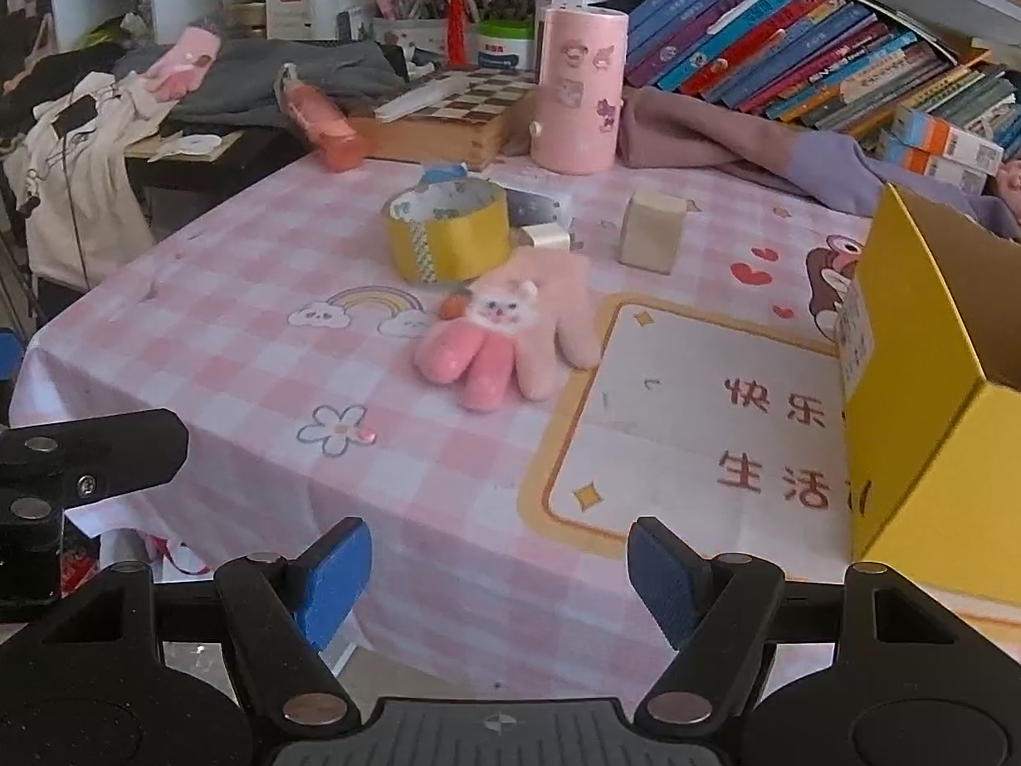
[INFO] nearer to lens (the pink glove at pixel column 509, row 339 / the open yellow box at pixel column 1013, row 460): The open yellow box.
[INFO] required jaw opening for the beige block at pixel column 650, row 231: 4.3 centimetres.
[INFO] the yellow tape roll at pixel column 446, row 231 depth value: 37.5 centimetres.
